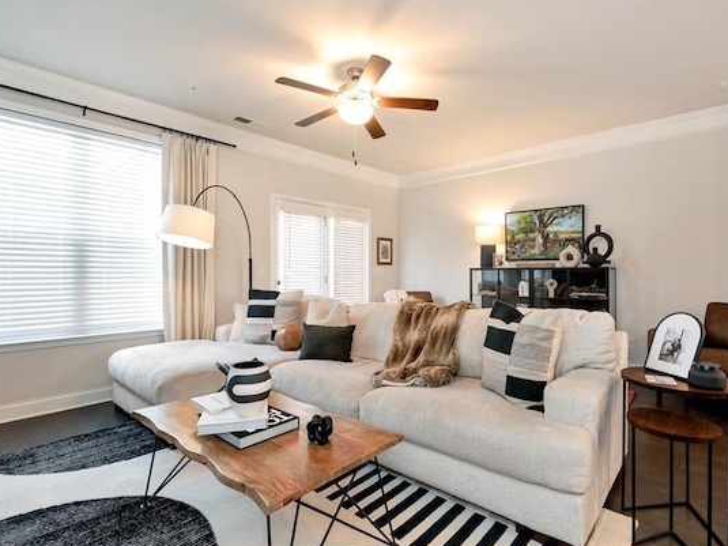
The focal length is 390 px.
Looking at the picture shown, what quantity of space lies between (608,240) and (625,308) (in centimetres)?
80

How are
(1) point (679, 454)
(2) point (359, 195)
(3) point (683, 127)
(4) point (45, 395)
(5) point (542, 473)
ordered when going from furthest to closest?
(2) point (359, 195) → (3) point (683, 127) → (4) point (45, 395) → (1) point (679, 454) → (5) point (542, 473)

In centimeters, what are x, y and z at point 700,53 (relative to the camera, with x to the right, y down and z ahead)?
(248, -162, 281)

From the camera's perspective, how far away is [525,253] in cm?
513

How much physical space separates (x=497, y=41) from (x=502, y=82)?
64 cm

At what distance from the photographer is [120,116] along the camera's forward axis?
145 inches

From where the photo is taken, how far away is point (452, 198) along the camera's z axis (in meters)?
5.96

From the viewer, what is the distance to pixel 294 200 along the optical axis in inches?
204

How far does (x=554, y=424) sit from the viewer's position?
5.68 feet

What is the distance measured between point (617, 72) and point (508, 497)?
327 cm

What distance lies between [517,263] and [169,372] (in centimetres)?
428

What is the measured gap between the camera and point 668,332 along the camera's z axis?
1.83 meters

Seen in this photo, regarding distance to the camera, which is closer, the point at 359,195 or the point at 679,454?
the point at 679,454

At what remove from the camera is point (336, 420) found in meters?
1.91

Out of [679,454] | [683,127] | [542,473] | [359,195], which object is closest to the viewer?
[542,473]

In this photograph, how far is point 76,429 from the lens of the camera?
9.83 ft

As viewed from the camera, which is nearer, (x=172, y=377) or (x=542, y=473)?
(x=542, y=473)

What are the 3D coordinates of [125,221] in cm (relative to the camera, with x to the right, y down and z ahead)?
(-228, -50, 382)

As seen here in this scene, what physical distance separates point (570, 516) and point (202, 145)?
14.3 ft

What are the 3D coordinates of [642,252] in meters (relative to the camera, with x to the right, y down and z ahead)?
(3.12, -0.23, 4.30)

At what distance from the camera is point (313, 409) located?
207 centimetres

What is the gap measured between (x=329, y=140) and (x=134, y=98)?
81.3 inches
